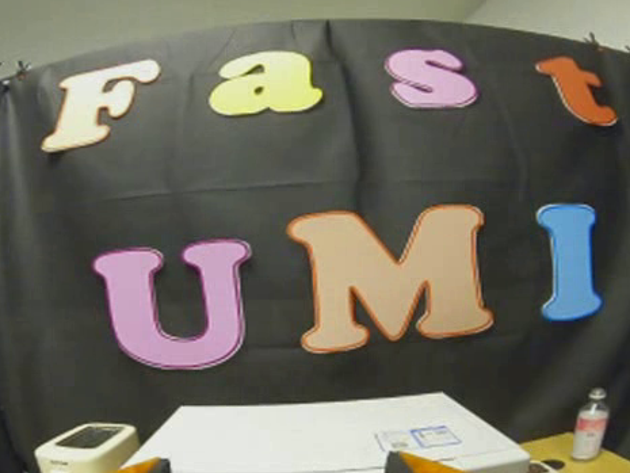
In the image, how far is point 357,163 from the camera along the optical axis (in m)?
0.742

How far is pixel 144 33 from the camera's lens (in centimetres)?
111.0

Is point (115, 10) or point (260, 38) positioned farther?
point (115, 10)

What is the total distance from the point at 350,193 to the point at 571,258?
441 mm

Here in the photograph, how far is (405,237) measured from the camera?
0.714m

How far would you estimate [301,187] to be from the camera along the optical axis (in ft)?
2.405

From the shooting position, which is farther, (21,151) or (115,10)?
(115,10)

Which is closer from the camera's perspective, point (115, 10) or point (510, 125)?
point (510, 125)

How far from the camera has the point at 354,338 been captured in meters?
0.680

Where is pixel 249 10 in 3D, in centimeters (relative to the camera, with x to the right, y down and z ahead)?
(-17.3, -79.7, 114.9)

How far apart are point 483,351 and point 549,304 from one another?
0.163m

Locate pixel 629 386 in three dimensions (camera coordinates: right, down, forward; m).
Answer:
(0.650, 0.304, 0.652)

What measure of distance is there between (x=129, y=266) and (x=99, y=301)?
3.68 inches

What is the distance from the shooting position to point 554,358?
2.303 ft

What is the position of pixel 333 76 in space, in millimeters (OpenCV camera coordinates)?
(42, -346, 770)

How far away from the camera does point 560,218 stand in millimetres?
730

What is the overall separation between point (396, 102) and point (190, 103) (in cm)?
37.7

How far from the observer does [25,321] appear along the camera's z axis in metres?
0.666

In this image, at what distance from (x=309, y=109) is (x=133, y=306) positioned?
0.508 metres

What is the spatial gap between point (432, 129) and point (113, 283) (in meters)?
0.651

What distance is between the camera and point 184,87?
76.4 centimetres
